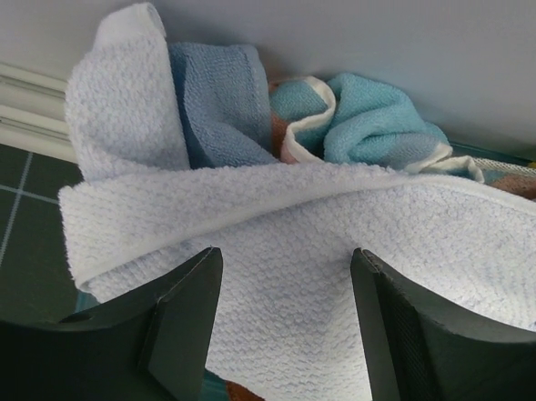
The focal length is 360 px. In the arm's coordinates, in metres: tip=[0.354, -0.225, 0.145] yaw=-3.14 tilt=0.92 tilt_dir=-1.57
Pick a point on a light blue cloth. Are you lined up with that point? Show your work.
Light blue cloth: at (219, 81)
Where the gripper would land if lowered vertically: (286, 259)
Error right in the picture ≈ -0.031 m
Error up in the picture ≈ 0.080 m
Picture right, in the arm's axes = (cos(yaw), sin(yaw)) = (cos(-3.14), sin(-3.14)) = (-1.000, -0.002)
Picture up, in the arm's axes = (-sin(yaw), cos(yaw)) = (0.002, -1.000)
Move = error right · picture right + error up · picture up = -0.031 · (-1.000, -0.002) + 0.080 · (0.002, -1.000) = (0.031, -0.080) m
New position = tip + move = (0.354, -0.225) + (0.031, -0.080) = (0.385, -0.305) m
Distance to move = √(0.031² + (-0.080)²) = 0.086 m
Lined up (within 0.02 m)? 0.086 ≥ 0.02, so no
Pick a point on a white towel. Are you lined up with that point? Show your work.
White towel: at (498, 254)
Where the gripper would land if lowered vertically: (286, 259)
Error right in the picture ≈ 0.096 m
Error up in the picture ≈ 0.002 m
Picture right, in the arm's axes = (cos(yaw), sin(yaw)) = (cos(-3.14), sin(-3.14)) = (-1.000, -0.002)
Picture up, in the arm's axes = (-sin(yaw), cos(yaw)) = (0.002, -1.000)
Move = error right · picture right + error up · picture up = 0.096 · (-1.000, -0.002) + 0.002 · (0.002, -1.000) = (-0.096, -0.002) m
New position = tip + move = (0.354, -0.225) + (-0.096, -0.002) = (0.258, -0.227) m
Distance to move = √((-0.096)² + (-0.002)²) = 0.096 m
Lined up (within 0.02 m)? 0.096 ≥ 0.02, so no
